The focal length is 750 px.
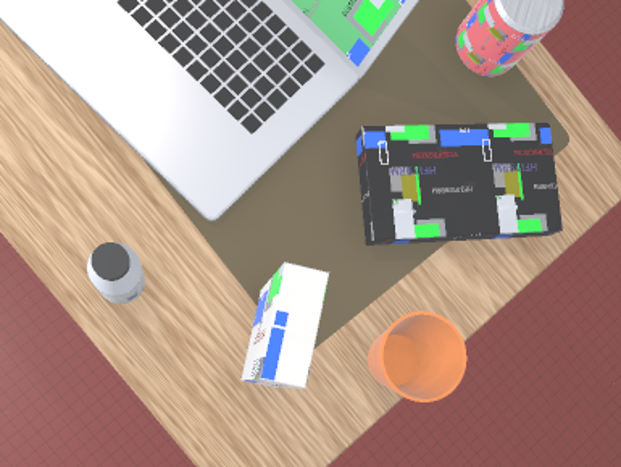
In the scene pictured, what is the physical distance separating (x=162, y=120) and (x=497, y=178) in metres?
0.348

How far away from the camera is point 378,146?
77.0 centimetres

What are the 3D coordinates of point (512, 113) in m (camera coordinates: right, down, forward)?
(0.223, -0.132, 0.838)

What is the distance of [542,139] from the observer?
0.804 metres

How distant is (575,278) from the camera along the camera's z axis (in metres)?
1.597

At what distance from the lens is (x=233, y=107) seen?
2.528 ft

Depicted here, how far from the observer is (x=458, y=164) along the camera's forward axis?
78.2 cm

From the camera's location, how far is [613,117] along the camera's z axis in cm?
168.9

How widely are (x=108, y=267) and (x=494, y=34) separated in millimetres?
441

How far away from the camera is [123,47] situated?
2.508ft

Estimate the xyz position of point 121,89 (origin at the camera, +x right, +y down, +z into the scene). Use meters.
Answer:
(-0.186, -0.141, 0.756)

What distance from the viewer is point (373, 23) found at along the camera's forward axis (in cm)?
74.7

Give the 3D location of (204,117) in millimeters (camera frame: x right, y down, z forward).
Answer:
(-106, -116, 764)

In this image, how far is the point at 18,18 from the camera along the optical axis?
2.468ft

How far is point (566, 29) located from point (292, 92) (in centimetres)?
114.4
